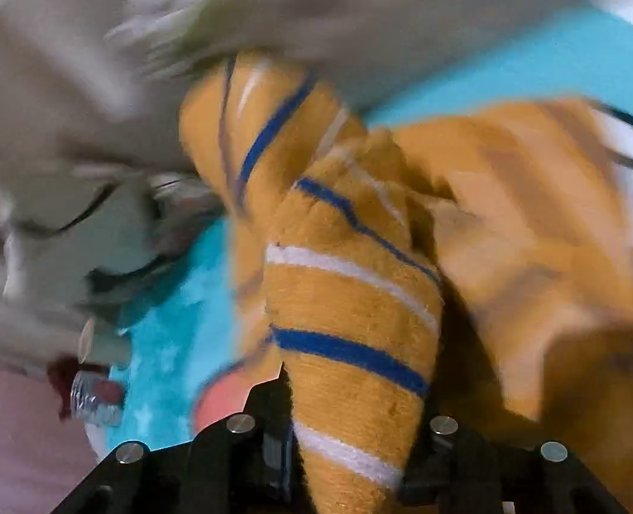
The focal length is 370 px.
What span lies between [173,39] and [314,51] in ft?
0.35

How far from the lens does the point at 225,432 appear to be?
2.98 inches

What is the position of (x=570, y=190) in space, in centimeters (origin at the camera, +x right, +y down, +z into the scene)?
(12.1, -3.2, 14.4)

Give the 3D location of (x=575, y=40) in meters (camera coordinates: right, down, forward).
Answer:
(0.171, -0.147, 0.168)

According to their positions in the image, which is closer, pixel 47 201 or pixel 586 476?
pixel 586 476

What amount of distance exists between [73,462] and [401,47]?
204.6 centimetres

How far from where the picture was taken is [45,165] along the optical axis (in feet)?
0.99

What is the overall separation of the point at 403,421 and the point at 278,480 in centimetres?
2.9

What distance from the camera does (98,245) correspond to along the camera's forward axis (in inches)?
15.19

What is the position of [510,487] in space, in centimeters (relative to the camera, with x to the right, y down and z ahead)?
(4.0, 4.9, 5.9)

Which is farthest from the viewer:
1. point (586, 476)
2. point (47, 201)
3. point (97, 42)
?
point (47, 201)

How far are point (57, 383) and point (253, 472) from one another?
1563 mm

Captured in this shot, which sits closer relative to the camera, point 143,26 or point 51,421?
point 143,26

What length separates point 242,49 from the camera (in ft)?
0.76

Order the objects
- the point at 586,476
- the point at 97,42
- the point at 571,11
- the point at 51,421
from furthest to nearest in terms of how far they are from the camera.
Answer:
1. the point at 51,421
2. the point at 97,42
3. the point at 571,11
4. the point at 586,476

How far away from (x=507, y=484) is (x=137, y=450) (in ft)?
0.27

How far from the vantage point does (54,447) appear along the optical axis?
1.26m

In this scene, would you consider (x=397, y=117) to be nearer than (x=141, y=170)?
Yes

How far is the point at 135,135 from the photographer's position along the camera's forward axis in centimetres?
37.0

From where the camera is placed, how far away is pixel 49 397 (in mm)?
1342

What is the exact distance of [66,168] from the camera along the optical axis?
0.31 metres

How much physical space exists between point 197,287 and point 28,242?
220 millimetres

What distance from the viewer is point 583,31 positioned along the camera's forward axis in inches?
6.46
